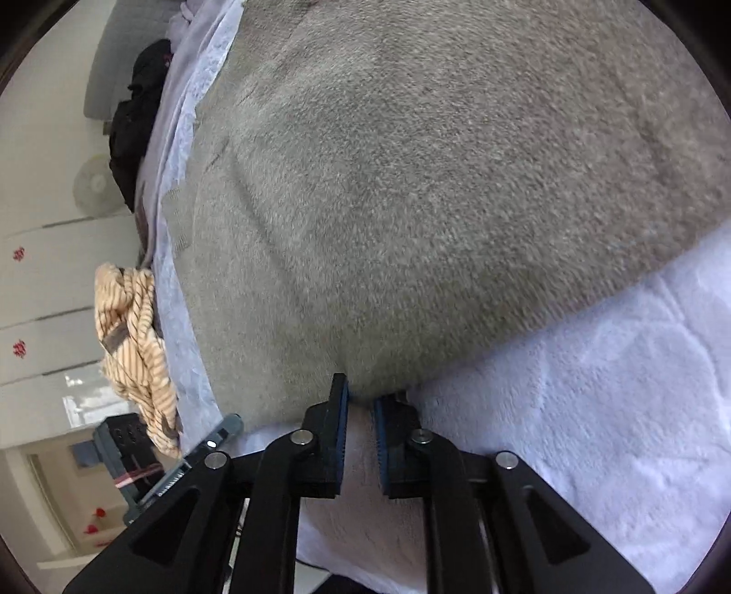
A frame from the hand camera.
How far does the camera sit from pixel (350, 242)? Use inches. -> 3.6 inches
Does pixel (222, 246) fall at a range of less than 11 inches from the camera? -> yes
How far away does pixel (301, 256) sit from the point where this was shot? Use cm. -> 11.2 centimeters
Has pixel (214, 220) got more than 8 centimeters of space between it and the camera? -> yes
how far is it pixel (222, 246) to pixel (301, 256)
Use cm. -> 9.3 centimeters
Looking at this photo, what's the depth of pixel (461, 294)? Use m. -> 0.068 meters
